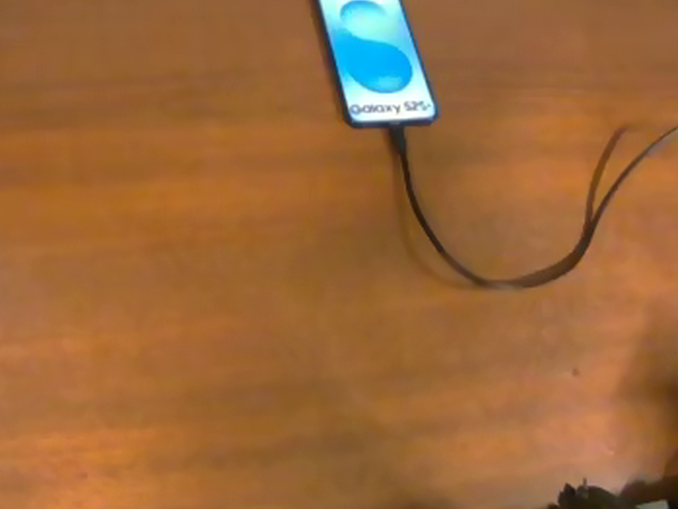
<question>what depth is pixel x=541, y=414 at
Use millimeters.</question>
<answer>434 mm</answer>
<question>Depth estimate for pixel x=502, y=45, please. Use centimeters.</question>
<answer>59.5 cm</answer>
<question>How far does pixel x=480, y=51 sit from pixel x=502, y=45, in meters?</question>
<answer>0.025 m</answer>
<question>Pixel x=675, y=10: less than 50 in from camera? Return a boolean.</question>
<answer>true</answer>
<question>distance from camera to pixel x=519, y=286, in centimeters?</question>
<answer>47.8 cm</answer>
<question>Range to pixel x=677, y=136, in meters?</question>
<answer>0.595 m</answer>
